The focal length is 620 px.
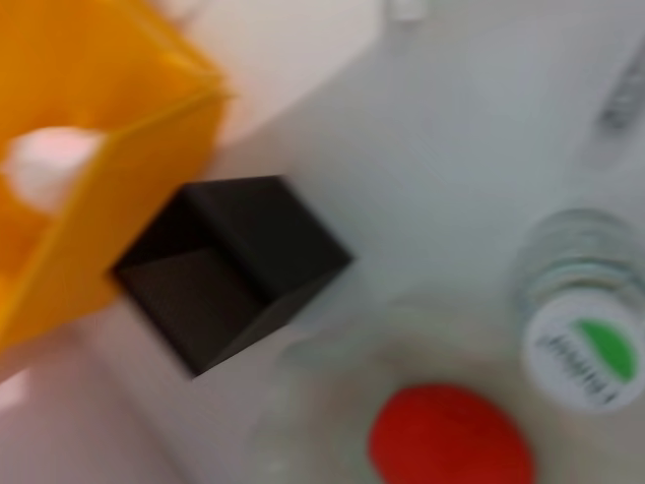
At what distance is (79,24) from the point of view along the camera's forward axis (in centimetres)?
36.6

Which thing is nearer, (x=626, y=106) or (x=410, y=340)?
(x=626, y=106)

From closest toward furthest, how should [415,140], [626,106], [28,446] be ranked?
1. [626,106]
2. [415,140]
3. [28,446]

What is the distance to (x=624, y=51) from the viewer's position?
11.80 inches

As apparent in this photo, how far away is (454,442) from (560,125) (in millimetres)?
170

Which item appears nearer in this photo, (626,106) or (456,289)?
(626,106)

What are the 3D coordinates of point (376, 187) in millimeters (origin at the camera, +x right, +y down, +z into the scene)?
(31, -31, 353)

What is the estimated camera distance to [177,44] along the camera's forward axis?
1.186ft

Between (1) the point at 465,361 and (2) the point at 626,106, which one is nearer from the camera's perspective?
(2) the point at 626,106

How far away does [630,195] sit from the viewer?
309mm

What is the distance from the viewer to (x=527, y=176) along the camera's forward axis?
0.32m

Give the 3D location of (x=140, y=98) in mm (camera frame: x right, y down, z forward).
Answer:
(-109, -86, 371)

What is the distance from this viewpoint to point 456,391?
13.42 inches

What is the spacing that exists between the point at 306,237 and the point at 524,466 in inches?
6.54

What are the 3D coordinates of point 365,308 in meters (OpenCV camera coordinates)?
(0.025, 0.040, 0.367)

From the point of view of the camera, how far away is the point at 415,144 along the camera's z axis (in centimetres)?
34.1

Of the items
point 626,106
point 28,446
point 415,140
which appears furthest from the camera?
point 28,446

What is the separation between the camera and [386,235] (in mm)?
355

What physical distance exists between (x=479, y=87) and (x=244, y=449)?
0.27 meters

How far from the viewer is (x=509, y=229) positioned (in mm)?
331

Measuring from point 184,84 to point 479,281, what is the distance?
0.648ft

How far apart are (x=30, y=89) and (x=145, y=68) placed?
7.9 centimetres

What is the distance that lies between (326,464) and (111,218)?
184 mm
